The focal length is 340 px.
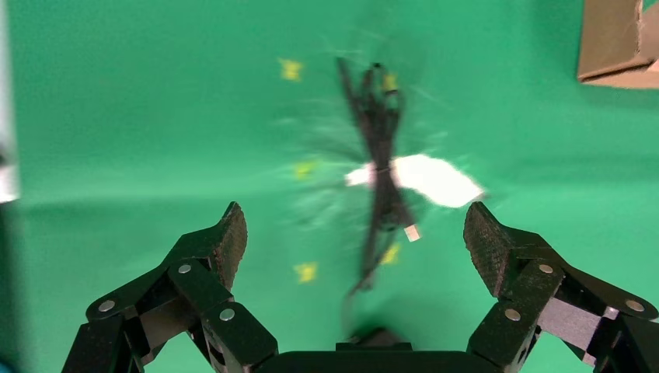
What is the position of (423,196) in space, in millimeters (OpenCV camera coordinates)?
(66, 5, 244)

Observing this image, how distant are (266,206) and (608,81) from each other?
26.7 cm

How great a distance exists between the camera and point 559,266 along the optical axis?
99 millimetres

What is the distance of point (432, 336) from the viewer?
0.26 m

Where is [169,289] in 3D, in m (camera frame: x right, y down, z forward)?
(-0.047, 0.029, 0.098)

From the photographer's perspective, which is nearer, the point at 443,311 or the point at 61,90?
the point at 61,90

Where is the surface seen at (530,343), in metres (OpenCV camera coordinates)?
(0.046, 0.035, 0.078)

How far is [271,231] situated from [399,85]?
0.439 ft

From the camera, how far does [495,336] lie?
74mm

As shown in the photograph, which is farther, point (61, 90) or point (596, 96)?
point (596, 96)

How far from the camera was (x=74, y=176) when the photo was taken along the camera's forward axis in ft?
0.69

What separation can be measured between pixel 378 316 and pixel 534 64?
0.715 feet

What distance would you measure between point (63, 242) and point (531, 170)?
1.075ft

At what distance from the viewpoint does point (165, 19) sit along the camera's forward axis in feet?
0.69

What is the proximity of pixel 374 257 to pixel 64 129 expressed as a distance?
217mm

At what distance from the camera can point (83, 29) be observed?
0.670 ft

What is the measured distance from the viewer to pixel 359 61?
22.8 centimetres

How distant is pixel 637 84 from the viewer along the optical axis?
0.25 m

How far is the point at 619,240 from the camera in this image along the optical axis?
10.65 inches

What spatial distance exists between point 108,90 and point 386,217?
19.9cm
